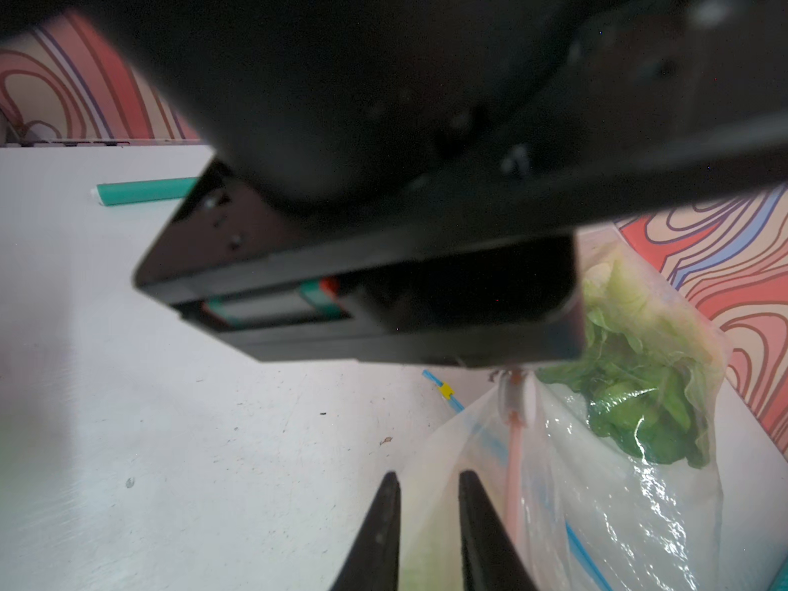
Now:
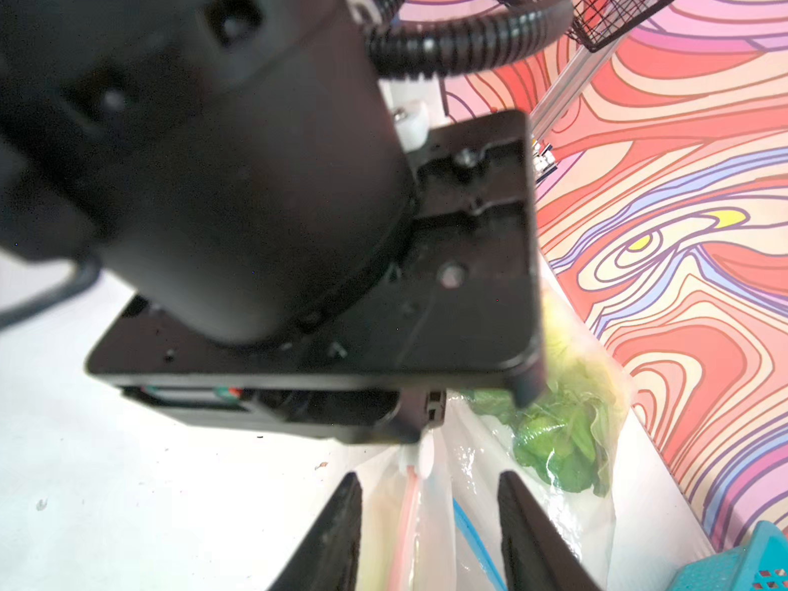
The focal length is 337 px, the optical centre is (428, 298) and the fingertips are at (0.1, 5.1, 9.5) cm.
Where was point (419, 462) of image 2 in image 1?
[524, 407]
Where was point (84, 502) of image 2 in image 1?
[167, 480]
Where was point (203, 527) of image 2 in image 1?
[276, 504]
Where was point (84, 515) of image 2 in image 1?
[168, 492]
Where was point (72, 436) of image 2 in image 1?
[151, 418]
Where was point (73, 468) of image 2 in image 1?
[154, 447]
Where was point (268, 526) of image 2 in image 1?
[339, 502]
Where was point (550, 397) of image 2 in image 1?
[631, 359]
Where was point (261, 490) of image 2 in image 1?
[328, 467]
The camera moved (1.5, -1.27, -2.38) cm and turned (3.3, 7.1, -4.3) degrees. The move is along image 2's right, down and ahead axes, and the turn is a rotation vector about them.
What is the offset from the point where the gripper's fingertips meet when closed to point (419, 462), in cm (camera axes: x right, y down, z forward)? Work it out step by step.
Same point in image 1: (524, 407)
Lens distortion: small
Without the rotation = (524, 407) rotated by (-3.3, -7.1, 4.3) degrees = (473, 431)
Shift in x = 473 - 419 = 54 px
Pixels from centre = 473 - 428 = 45 px
Depth = (focal length × move right - pixels from centre × move ahead) / shift = (337 × 1.5 - 45 × (-2.38)) / 54 = (505.5 - (-107.1)) / 54 = 612.6 / 54 = 11.3 cm
Right of the camera ≈ -0.3 cm
Down from the camera ≈ 5.2 cm
Offset = (right, down, depth) - fingertips = (-0.3, 5.2, 11.3) - (0.1, 5.1, 9.5) = (-0.4, 0.1, 1.8) cm
Between the fingers? no
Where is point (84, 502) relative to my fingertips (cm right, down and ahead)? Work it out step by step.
Same point in image 1: (167, 480)
Lens distortion: small, but non-square pixels can throw off triangulation
Estimated depth ≈ 20.9 cm
Right of the camera ≈ -21.4 cm
Down from the camera ≈ 11.9 cm
Offset = (right, down, depth) - fingertips = (-21.4, 11.9, 20.9) - (0.1, 5.1, 9.5) = (-21.5, 6.8, 11.4) cm
Between the fingers? no
